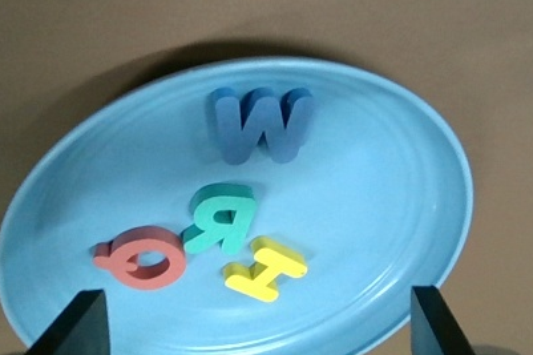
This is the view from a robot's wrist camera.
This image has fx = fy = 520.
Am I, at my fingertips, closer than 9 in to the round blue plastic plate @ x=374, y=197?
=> Yes
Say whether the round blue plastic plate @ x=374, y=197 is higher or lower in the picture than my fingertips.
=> Higher
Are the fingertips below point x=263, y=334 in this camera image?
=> No
